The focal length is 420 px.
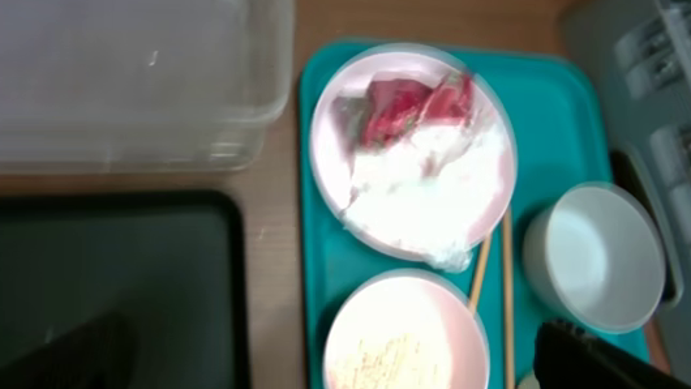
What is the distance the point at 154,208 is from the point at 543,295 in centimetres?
32.8

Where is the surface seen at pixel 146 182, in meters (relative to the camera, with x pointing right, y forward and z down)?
(-0.151, 0.317, -0.009)

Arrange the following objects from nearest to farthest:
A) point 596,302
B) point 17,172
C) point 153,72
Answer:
1. point 17,172
2. point 153,72
3. point 596,302

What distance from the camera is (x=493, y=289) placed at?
37.3 centimetres

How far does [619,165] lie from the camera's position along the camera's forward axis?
42.3 cm

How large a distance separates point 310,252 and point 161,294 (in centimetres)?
11.1

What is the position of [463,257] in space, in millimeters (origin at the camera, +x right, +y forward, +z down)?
(96, 348, 51)

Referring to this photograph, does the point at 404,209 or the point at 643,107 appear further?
the point at 643,107

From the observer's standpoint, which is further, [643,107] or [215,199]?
[643,107]

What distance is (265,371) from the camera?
313 mm

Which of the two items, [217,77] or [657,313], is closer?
[217,77]

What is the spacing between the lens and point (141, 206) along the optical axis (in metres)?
0.309

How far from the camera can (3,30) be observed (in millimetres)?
311

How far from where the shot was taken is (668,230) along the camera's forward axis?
1.290ft

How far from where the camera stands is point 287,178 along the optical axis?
34.8cm

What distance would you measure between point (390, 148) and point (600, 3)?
0.885ft

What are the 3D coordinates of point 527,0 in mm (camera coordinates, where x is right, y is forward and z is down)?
(199, 459, -212)

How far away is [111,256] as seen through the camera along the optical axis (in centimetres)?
29.7

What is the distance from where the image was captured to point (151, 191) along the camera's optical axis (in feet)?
1.013

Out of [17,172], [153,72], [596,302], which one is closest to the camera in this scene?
[17,172]

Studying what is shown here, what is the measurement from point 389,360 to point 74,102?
308 mm

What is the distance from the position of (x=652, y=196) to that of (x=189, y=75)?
0.432 metres

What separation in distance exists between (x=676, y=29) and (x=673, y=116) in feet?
0.245
